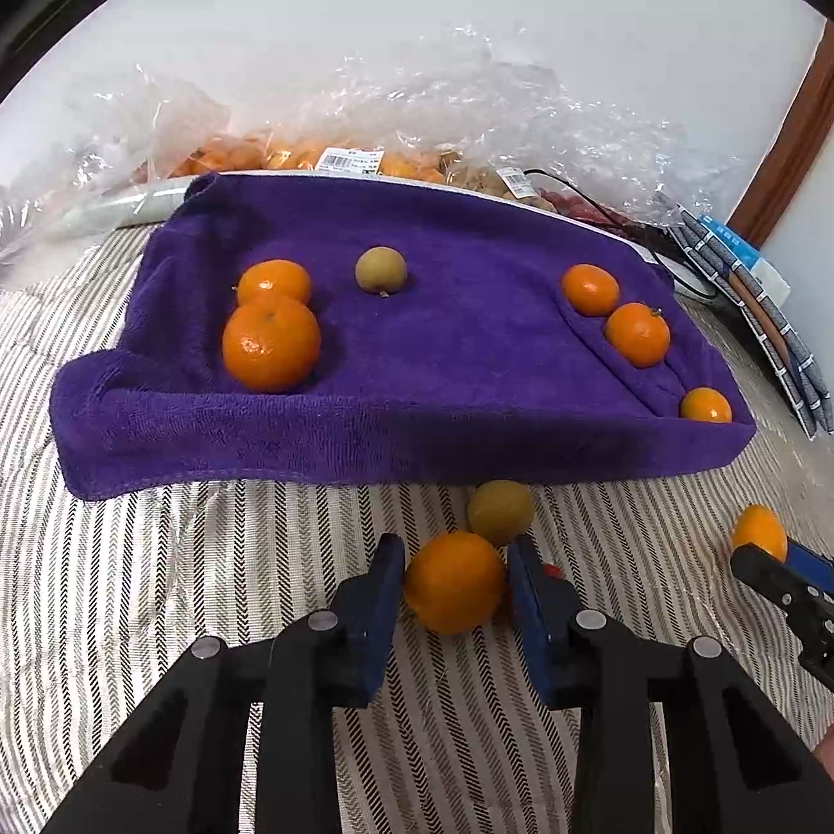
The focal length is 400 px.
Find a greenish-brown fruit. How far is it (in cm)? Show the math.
Position in the image: (500, 512)
Edge pixels: (467, 514), (534, 514)
Apparent size = 534 - 467 = 67 px
Actual size ≈ 2.4 cm
Depth = focal length × actual size / apparent size = 400 × 2.4 / 67 = 14.3 cm
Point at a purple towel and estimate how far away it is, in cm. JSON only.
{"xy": [436, 359], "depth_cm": 18.7}
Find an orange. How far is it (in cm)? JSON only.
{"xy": [453, 581], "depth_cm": 10.9}
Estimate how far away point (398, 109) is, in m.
0.280
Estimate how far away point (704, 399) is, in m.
0.199
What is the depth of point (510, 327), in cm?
21.8
